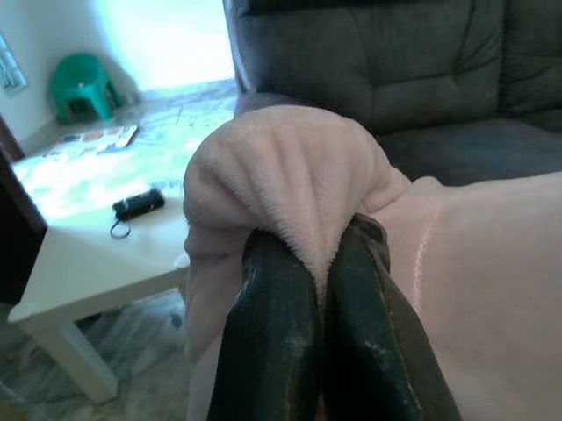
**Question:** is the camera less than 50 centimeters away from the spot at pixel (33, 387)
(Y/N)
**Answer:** N

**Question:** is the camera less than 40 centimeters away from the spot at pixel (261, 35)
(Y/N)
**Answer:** N

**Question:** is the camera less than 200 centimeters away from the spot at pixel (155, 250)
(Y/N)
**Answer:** Y

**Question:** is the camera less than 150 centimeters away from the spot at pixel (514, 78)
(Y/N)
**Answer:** Y

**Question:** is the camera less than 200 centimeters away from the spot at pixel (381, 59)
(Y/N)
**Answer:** Y

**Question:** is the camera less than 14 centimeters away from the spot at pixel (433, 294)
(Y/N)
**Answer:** Y

